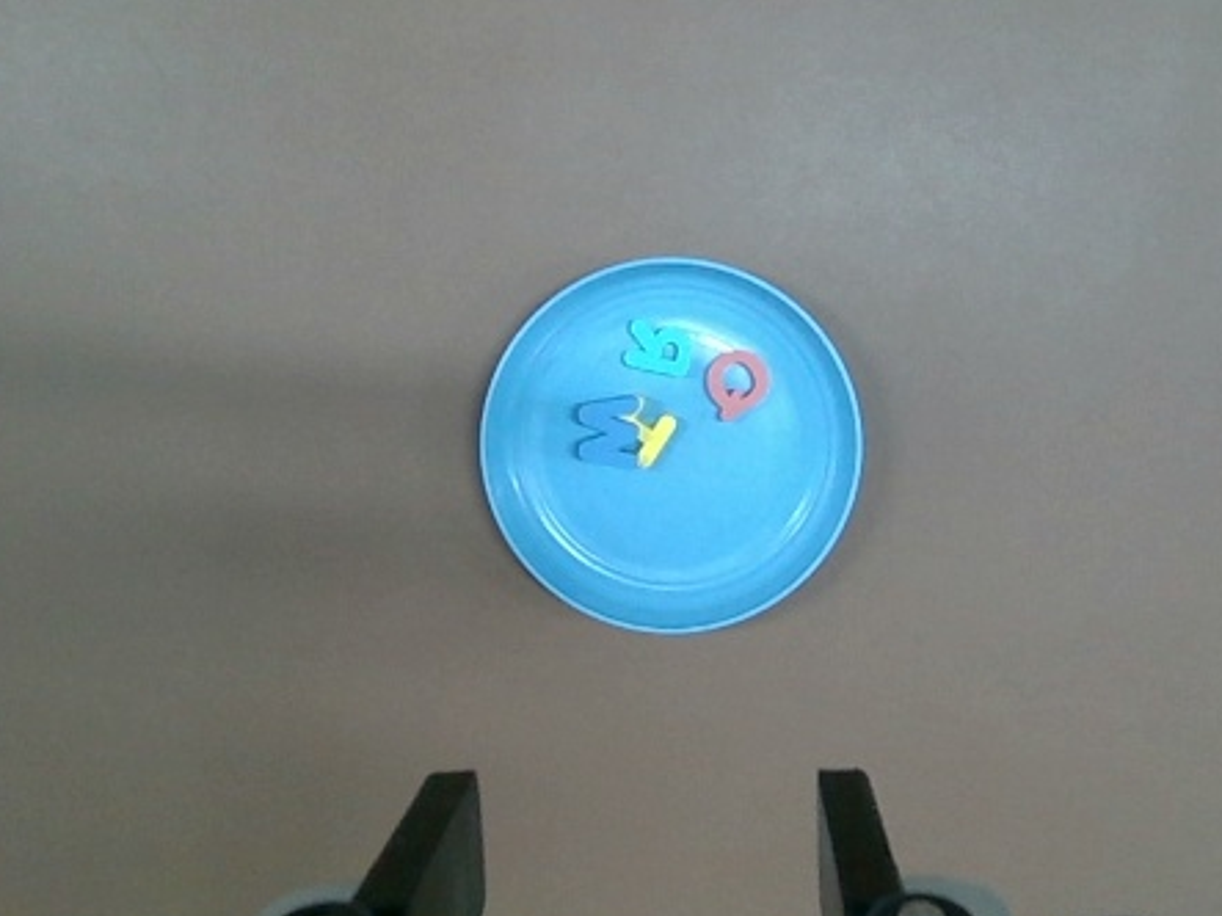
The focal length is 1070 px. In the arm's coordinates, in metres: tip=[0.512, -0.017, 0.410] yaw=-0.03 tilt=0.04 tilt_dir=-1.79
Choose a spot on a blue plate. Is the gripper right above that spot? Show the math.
Blue plate: pixel (671, 437)
Spot straight below the gripper: (694, 422)
Error right in the image ≈ -0.013 m
Error up in the image ≈ -0.007 m
Image right, in the arm's axes = (cos(yaw), sin(yaw)) = (cos(-0.03), sin(-0.03)) = (1.000, -0.030)
Image up, in the arm's axes = (-sin(yaw), cos(yaw)) = (0.030, 1.000)
Move = error right · image right + error up · image up = -0.013 · (1.000, -0.030) + (-0.007) · (0.030, 1.000) = (-0.013, -0.007) m
Goal = tip + move = (0.512, -0.017) + (-0.013, -0.007) = (0.499, -0.024) m
Distance to move = √((-0.013)² + (-0.007)²) = 0.015 m
Lined up (within 0.02 m)? 0.015 < 0.02, so yes
